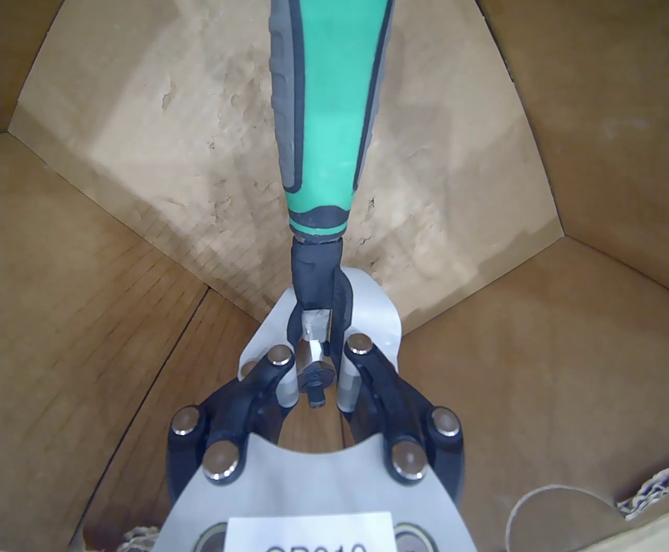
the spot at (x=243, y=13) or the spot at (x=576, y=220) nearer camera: spot at (x=243, y=13)
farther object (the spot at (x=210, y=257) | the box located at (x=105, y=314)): spot at (x=210, y=257)
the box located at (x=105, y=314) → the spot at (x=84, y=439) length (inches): 2
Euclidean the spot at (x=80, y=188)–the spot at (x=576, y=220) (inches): 12
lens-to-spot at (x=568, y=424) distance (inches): 5
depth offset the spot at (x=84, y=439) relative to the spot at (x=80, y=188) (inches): -2
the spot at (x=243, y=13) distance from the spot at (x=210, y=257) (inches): 5
